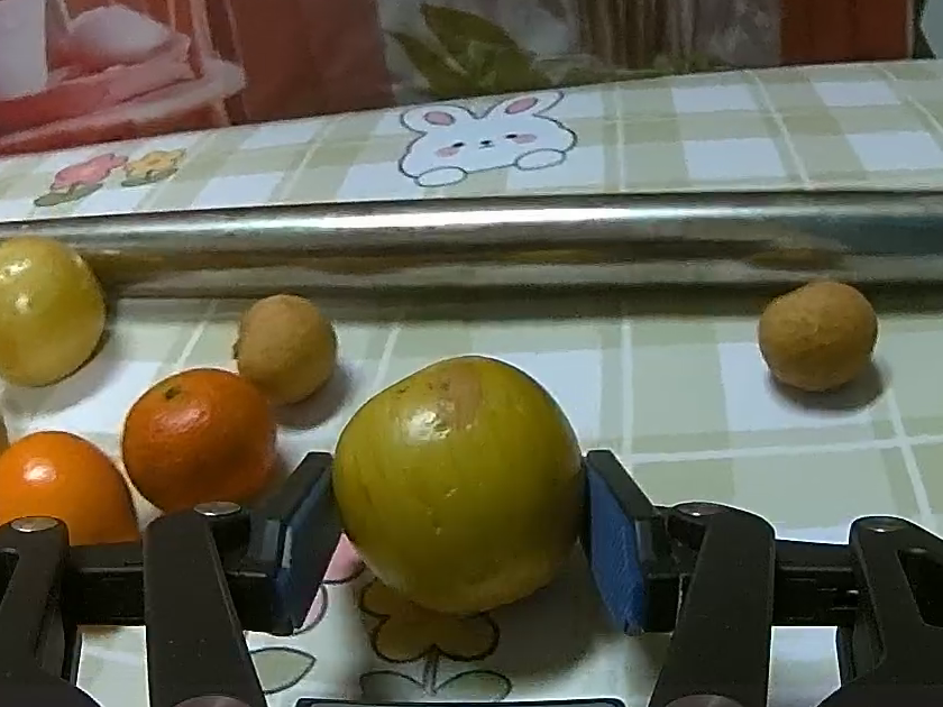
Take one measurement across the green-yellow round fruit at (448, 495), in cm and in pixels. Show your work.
Actual size ≈ 3.8 cm
Edges: (356, 545), (572, 430)
Size in the image = √((572 - 356)² + (545 - 430)²) = 245 px
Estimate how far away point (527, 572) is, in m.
0.122
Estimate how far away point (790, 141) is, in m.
0.306
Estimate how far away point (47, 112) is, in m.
0.639
